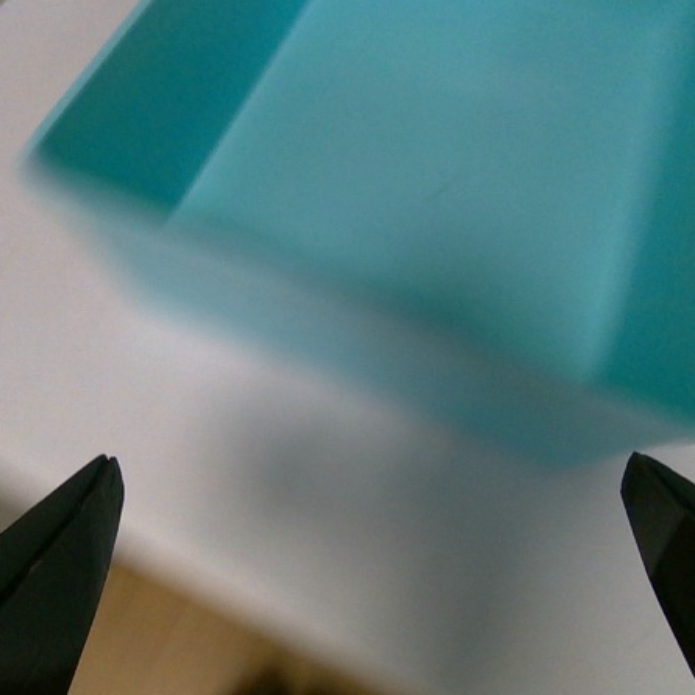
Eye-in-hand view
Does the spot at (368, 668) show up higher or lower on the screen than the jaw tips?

lower

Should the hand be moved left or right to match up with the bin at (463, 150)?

right

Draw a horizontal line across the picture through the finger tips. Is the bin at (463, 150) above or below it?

above

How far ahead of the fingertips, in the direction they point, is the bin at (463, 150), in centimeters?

about 25.8 centimeters

